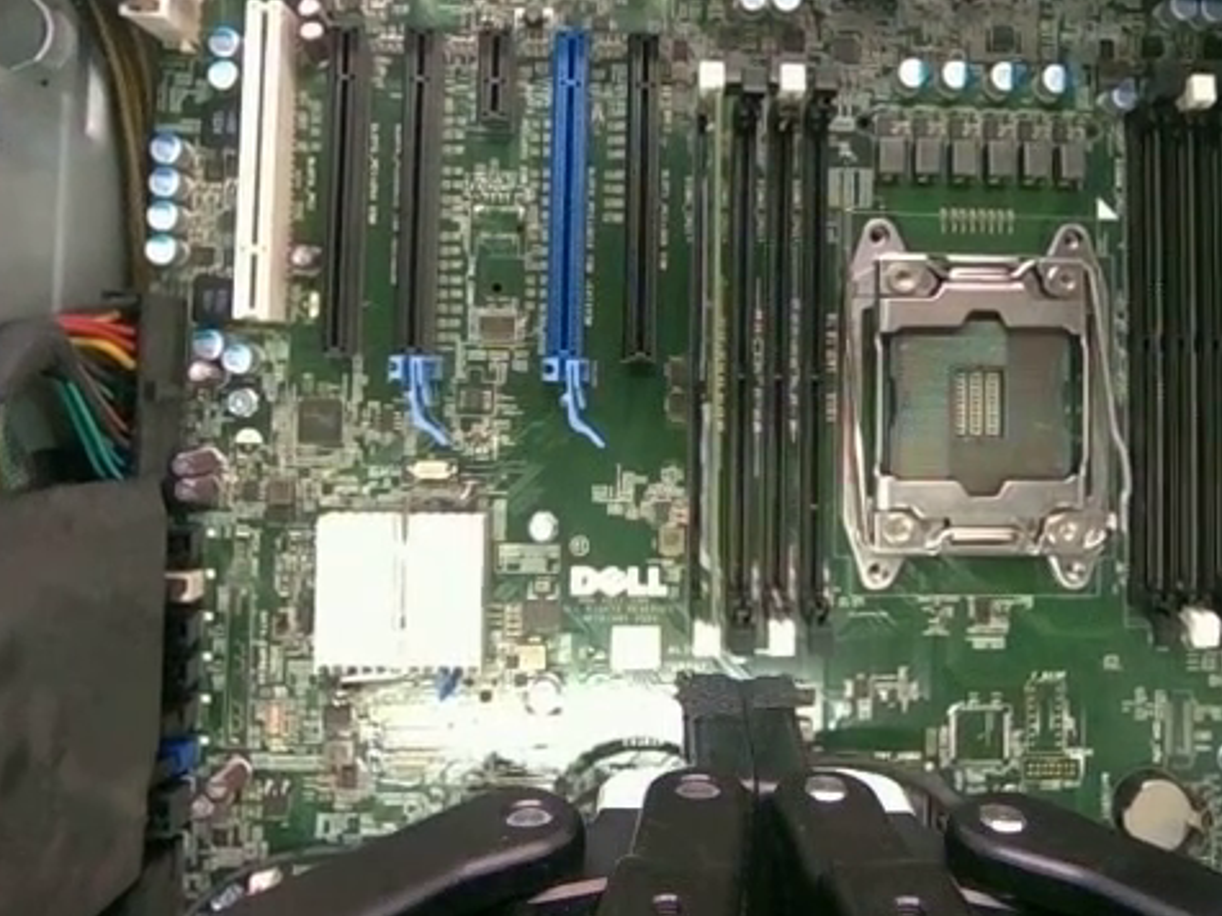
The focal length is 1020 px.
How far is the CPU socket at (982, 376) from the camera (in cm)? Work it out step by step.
Actual span: about 8.4 cm
Edges: (982, 258), (982, 557)
Span in pixels = 557 - 258 = 299 px
Depth = focal length * actual span / span in pixels = 1020 * 8.4 / 299 = 28.7 cm
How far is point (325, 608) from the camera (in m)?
0.268
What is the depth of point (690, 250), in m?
0.287
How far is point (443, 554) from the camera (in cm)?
27.2
